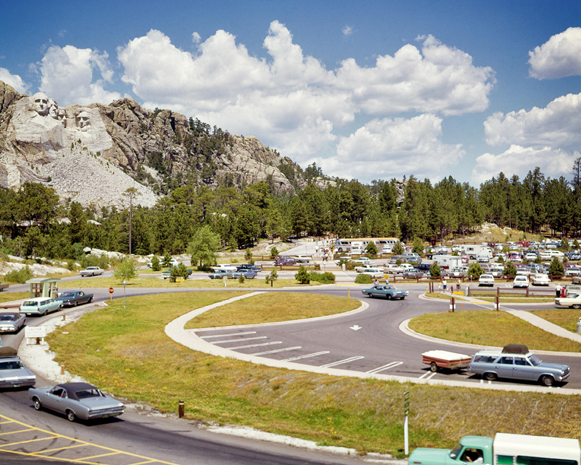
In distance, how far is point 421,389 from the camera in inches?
891

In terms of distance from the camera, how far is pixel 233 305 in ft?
160

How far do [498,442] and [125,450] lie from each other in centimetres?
1236

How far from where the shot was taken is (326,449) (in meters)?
17.4

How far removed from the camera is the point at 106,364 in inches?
1154

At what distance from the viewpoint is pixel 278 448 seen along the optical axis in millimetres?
17339

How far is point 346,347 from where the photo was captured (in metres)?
31.9

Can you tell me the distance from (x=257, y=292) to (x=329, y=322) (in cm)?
1839

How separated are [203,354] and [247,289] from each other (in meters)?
30.2

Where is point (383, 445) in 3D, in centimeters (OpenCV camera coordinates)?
(364, 836, 1828)

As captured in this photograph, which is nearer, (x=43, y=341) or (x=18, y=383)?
(x=18, y=383)

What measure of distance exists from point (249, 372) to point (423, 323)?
17851 mm

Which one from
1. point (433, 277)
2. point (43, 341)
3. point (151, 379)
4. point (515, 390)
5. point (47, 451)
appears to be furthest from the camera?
point (433, 277)

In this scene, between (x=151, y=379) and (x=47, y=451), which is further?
(x=151, y=379)

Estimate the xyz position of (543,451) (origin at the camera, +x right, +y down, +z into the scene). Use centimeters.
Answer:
(690, 598, 1292)

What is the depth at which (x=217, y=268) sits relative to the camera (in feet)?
258

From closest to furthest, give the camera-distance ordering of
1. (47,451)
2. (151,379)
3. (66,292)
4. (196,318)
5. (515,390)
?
1. (47,451)
2. (515,390)
3. (151,379)
4. (196,318)
5. (66,292)

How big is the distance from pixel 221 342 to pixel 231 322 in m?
6.97

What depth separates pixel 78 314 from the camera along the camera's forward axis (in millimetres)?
44110

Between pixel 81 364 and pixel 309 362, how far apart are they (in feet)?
47.9

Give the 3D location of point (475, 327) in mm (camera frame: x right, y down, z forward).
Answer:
(14471, 7477, 36589)

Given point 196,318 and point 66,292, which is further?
point 66,292

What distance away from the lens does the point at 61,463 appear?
14879mm
